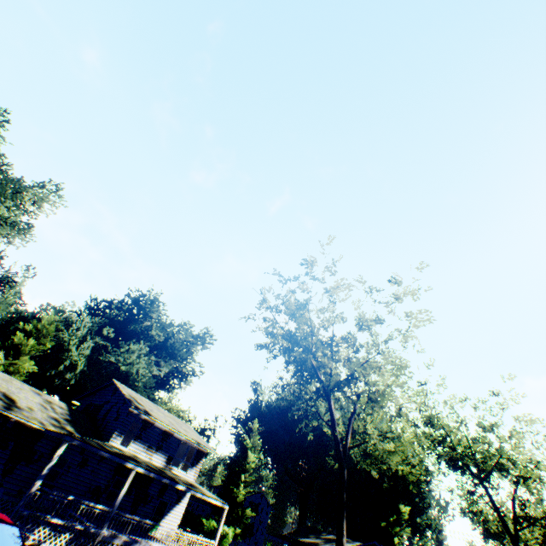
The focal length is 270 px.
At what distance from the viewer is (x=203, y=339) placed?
49281 mm

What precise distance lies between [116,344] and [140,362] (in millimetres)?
8539

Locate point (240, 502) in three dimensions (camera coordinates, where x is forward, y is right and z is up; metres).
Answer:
(45.28, -5.45, -38.14)

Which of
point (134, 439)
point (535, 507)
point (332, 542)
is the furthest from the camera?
point (535, 507)

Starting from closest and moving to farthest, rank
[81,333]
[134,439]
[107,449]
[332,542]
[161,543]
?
[107,449] → [161,543] → [134,439] → [81,333] → [332,542]

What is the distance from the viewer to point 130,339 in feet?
149

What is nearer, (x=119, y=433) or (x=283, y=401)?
(x=119, y=433)

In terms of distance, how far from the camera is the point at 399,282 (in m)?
19.6

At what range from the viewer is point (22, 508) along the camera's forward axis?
543 inches

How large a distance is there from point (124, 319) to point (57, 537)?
37075 millimetres

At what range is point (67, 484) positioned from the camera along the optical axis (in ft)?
62.9

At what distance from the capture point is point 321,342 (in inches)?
805

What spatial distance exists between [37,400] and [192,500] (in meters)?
57.1

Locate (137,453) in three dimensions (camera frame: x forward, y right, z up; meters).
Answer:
(23.22, -11.50, -15.35)

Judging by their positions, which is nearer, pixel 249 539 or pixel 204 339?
pixel 204 339

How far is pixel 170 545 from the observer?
20781mm

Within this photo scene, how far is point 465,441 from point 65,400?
5825cm

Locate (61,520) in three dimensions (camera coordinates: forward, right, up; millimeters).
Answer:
(14805, -11451, -13440)

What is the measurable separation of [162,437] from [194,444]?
393 cm

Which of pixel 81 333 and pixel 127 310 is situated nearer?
pixel 81 333

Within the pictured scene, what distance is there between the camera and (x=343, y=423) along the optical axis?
6556cm

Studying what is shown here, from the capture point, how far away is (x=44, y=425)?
1814 centimetres

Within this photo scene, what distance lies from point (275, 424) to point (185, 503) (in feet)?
156
